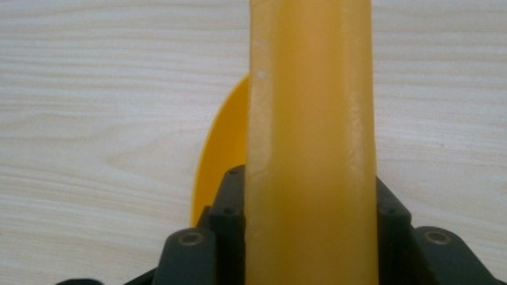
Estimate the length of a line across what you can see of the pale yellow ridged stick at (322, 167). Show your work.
Physical span ≈ 3.1 cm
Opposite edges: (247, 167), (375, 167)
Span in the image = 375 − 247 = 128 px
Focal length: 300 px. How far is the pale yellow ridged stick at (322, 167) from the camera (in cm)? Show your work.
Distance from the camera = focal length × physical span / span in the image = 300 × 3.1 / 128 = 7.3 cm
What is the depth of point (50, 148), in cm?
21.1
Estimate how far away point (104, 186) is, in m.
0.20
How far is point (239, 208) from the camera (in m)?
0.08
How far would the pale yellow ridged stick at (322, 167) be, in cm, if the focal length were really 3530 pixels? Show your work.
Distance from the camera = focal length × physical span / span in the image = 3530 × 3.1 / 128 = 85.5 cm
